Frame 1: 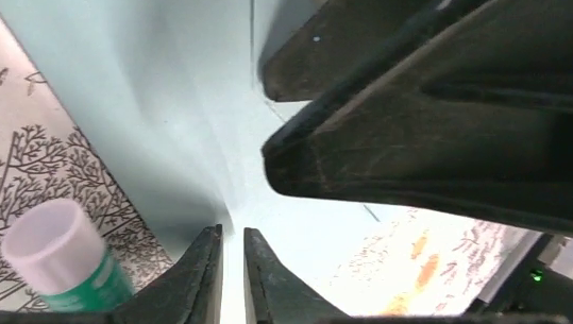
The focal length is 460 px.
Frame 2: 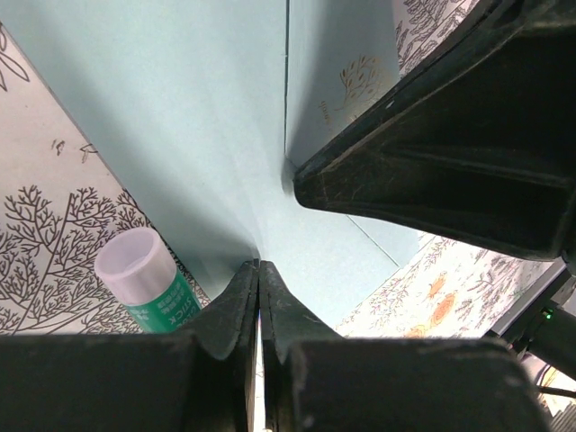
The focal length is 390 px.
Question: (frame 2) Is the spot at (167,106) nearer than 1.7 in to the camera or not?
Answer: Nope.

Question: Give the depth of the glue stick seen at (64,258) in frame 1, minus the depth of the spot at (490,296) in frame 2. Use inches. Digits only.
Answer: -10.4

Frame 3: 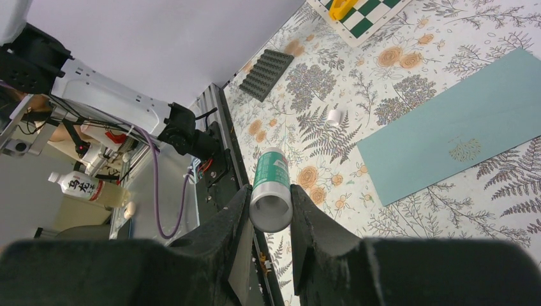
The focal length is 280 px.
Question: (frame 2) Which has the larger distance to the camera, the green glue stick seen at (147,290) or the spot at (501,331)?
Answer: spot at (501,331)

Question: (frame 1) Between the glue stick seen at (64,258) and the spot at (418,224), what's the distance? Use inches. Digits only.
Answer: 8.6

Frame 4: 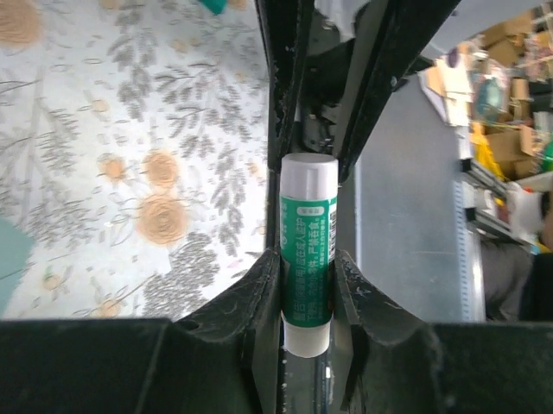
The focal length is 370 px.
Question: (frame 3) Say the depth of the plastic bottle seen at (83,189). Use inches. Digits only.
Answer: 33.8

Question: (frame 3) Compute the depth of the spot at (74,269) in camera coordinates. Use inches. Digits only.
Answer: 1.2

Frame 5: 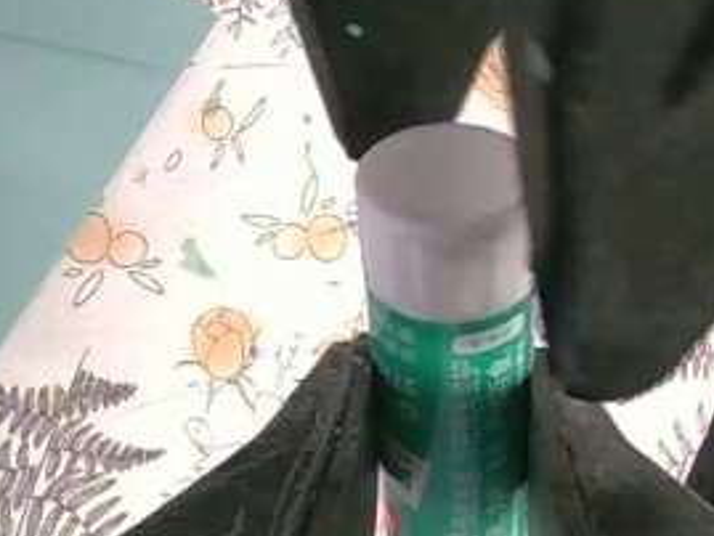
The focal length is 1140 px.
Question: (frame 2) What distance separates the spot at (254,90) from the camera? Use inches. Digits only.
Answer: 4.7

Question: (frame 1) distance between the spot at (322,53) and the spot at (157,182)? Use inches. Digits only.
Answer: 2.4

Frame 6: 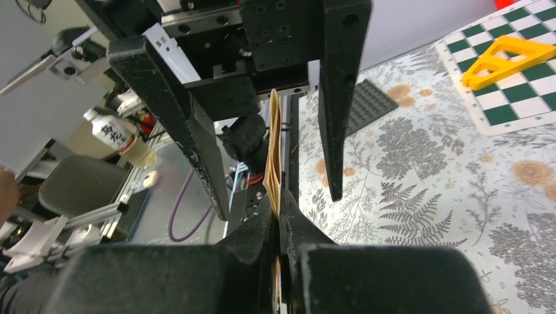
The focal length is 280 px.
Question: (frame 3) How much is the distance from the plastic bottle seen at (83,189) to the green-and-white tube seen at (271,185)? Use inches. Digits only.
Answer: 37.4

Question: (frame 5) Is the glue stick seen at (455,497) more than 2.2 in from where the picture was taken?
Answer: Yep.

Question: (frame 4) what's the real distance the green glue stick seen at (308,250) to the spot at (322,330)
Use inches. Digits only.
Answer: 1.3

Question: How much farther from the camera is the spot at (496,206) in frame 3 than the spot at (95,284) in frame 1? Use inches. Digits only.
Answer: 6.7

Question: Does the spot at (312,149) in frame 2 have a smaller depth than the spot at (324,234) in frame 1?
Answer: Yep.

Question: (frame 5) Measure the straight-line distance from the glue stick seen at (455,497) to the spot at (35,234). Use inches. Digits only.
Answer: 7.1

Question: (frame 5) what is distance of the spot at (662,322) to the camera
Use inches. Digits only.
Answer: 3.8

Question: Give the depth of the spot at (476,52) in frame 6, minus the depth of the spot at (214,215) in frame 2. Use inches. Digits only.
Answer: 16.3

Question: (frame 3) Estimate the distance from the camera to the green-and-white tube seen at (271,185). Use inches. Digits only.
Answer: 4.8

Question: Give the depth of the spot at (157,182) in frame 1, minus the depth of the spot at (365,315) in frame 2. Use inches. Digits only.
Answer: -3.8

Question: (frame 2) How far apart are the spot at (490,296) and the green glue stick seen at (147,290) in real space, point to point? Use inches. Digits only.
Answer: 13.4

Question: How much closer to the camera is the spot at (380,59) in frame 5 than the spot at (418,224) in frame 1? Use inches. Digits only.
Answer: 5.8

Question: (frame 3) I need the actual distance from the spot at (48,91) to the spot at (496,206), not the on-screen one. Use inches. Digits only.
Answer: 25.5

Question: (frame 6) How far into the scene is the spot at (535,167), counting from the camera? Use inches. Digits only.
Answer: 14.5

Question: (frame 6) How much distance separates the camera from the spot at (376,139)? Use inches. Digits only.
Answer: 20.9

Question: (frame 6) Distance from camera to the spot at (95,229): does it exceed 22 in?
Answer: Yep.

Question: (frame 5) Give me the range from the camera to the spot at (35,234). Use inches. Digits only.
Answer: 11.4

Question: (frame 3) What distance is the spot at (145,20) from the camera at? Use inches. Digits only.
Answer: 28.7

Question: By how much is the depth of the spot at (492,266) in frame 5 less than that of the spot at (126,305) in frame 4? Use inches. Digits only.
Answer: 6.6

